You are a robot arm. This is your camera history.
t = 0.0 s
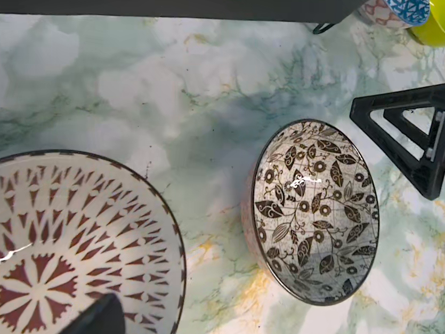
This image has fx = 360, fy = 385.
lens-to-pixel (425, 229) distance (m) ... 0.386
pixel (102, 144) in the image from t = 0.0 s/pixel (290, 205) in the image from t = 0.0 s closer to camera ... pixel (102, 144) in the image from t = 0.0 s
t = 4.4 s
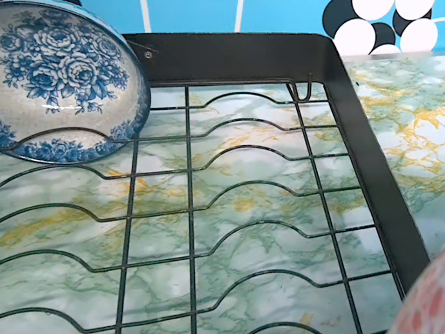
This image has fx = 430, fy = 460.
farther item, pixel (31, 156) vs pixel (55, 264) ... pixel (31, 156)
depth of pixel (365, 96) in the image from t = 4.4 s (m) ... 0.441
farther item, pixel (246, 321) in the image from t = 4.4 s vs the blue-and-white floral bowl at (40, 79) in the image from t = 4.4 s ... blue-and-white floral bowl at (40, 79) in the image from t = 4.4 s
